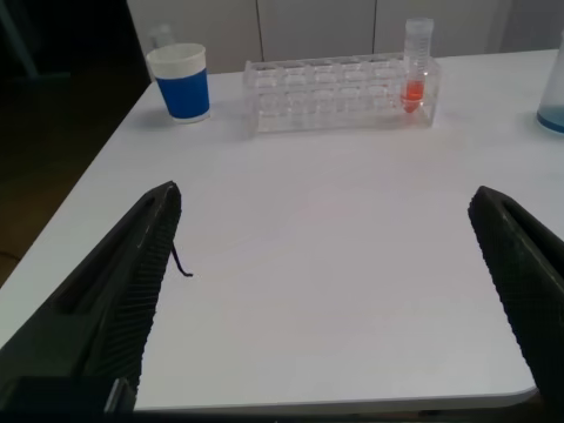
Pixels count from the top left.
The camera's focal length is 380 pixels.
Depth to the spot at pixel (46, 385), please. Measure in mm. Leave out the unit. 61
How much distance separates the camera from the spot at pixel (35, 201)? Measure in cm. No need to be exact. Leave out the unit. 173
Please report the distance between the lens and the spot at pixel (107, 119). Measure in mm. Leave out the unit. 2292
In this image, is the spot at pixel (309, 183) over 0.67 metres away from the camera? no
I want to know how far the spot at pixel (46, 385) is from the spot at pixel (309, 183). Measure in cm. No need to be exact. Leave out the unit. 36
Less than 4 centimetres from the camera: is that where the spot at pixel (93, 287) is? no
